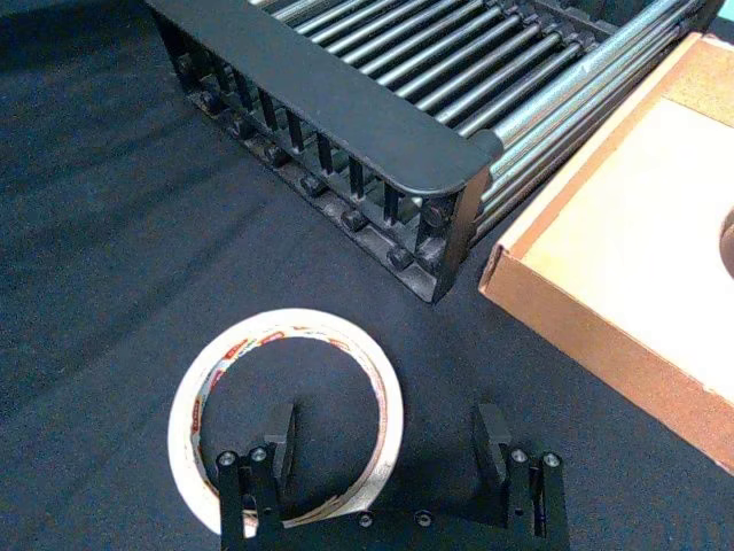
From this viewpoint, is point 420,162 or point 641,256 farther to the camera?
point 641,256

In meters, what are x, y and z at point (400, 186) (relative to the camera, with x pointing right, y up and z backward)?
(0.009, 0.029, -0.136)

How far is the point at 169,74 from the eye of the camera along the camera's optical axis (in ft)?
1.036

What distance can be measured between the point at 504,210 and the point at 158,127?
220mm

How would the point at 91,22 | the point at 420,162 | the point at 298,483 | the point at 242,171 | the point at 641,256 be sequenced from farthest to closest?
the point at 91,22 > the point at 242,171 > the point at 641,256 > the point at 298,483 > the point at 420,162

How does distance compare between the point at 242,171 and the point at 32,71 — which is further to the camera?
the point at 32,71

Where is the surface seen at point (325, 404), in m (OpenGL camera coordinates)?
(-0.019, -0.052, -0.191)

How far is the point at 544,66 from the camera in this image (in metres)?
0.287

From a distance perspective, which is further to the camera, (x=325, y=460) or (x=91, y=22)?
(x=91, y=22)

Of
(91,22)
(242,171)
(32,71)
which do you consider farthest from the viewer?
(91,22)

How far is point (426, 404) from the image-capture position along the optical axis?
7.50 inches

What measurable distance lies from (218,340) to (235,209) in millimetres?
84

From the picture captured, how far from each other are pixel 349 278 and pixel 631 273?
13.8 centimetres

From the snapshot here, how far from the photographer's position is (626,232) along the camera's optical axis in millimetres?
232

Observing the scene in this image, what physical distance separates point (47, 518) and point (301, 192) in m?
0.181

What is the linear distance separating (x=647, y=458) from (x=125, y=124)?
1.103 feet

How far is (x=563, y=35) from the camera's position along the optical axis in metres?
0.302

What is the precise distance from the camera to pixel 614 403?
0.618 feet

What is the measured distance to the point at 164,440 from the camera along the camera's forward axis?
0.185 metres

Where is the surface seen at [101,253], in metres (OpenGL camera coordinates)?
(-0.141, 0.015, -0.235)

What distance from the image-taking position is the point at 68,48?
33.3 cm

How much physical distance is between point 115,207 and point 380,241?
15.1cm

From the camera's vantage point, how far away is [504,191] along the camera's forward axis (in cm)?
20.6
